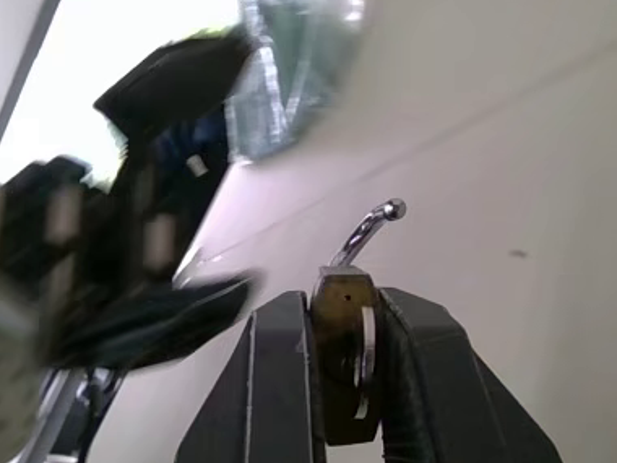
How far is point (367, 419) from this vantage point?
0.289ft

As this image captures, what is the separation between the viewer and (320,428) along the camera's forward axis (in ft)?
0.215

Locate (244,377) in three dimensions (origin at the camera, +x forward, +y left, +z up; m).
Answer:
(0.073, 0.007, -0.017)

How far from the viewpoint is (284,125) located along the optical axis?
0.548m

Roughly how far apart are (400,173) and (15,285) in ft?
0.757

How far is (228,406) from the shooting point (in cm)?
6.9

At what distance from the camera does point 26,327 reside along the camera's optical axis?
0.650 ft

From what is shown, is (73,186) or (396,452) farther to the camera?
(73,186)

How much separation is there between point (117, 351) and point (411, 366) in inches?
5.56

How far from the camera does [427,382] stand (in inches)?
2.76

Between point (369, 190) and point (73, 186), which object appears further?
point (369, 190)

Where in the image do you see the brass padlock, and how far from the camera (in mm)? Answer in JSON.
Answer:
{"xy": [345, 348], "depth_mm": 90}

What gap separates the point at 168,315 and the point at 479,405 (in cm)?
13.3

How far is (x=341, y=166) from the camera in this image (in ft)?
1.509

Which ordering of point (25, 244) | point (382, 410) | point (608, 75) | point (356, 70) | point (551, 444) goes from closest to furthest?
point (551, 444), point (382, 410), point (25, 244), point (608, 75), point (356, 70)

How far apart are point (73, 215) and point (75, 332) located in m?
0.037

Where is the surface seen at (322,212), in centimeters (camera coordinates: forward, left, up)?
(44.5, -0.9, 1.3)

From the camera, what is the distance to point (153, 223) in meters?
0.225
